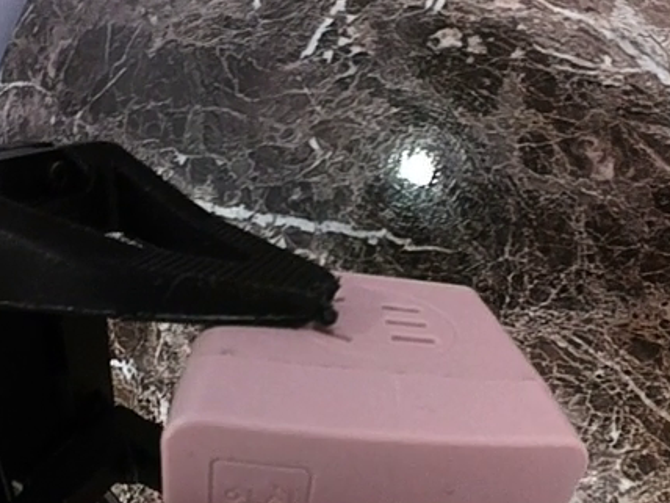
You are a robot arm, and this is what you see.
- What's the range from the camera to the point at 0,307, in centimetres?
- ~8.0cm
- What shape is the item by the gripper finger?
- It is box-shaped with rounded edges and corners.
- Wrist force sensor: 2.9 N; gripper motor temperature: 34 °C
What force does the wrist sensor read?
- 2.9 N
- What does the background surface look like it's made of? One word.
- Marble
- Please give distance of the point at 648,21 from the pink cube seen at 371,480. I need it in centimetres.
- ~21.8cm
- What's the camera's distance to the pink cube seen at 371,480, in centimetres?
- ~6.4cm
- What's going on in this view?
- A black gripper finger reaches in from the left and overlaps the top of a pink, block-like object with small markings on it. Behind it is a dark brown marbled surface with pale veins and a bright spot of reflected light.
